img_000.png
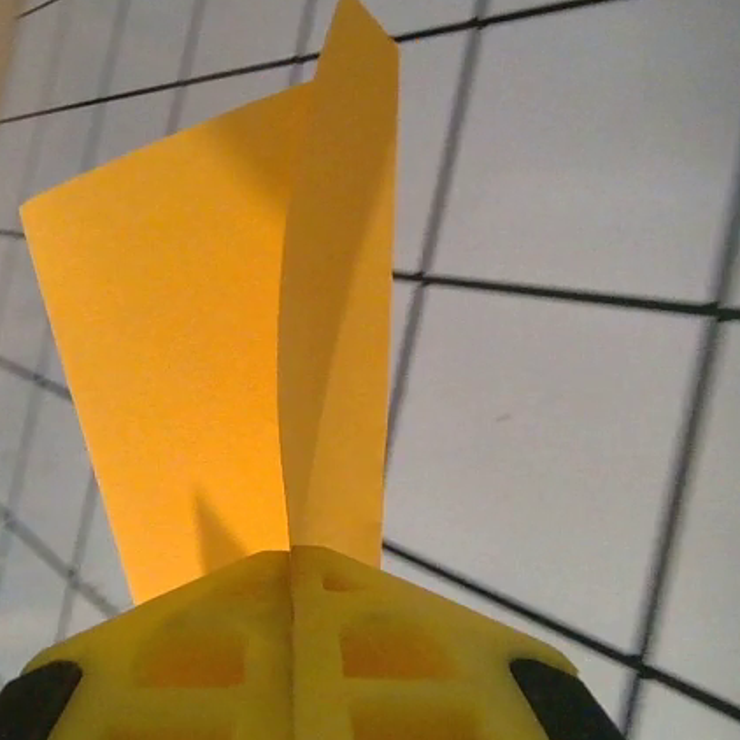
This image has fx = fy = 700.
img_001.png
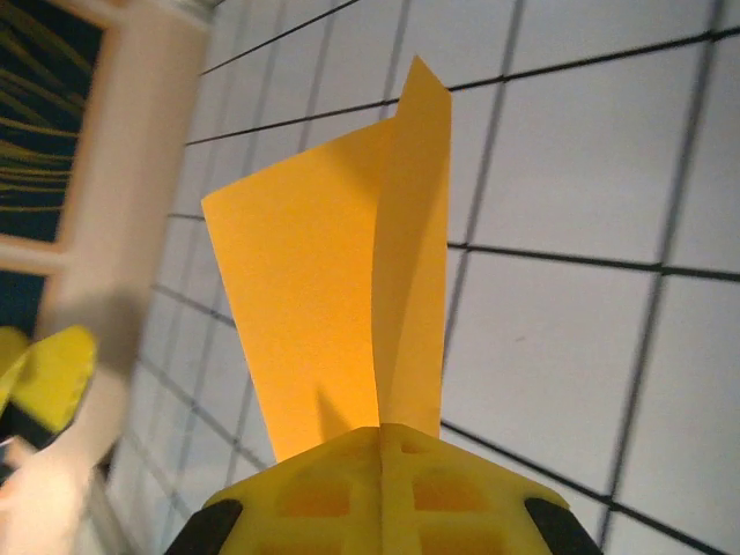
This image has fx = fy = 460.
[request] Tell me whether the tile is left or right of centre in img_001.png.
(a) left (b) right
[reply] b
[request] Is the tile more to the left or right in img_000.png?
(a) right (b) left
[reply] a
